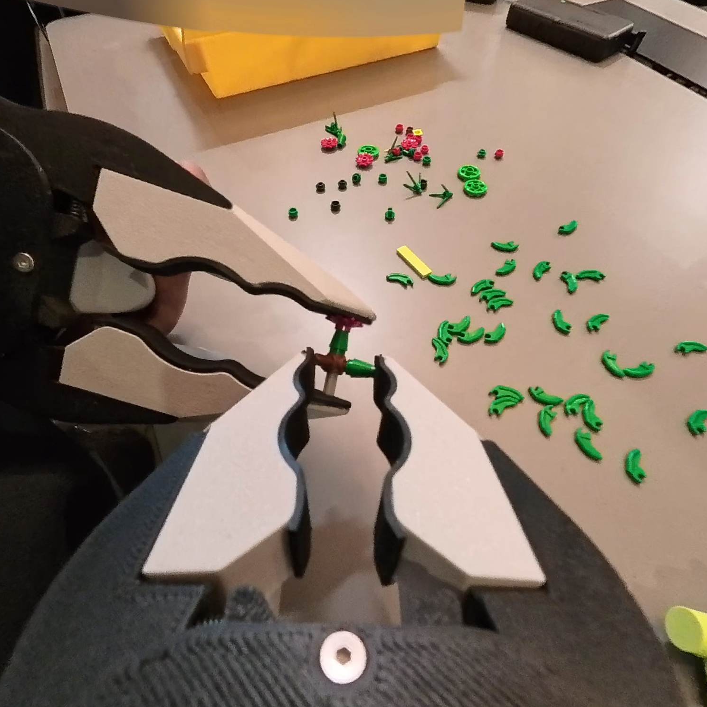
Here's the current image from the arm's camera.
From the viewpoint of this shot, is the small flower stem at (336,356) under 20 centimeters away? Yes.
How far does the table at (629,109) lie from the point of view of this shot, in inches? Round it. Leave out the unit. 16
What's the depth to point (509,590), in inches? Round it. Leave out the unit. 2
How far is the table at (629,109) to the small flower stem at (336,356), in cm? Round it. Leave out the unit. 45
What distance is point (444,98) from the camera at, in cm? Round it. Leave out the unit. 42
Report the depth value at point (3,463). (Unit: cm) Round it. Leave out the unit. 14
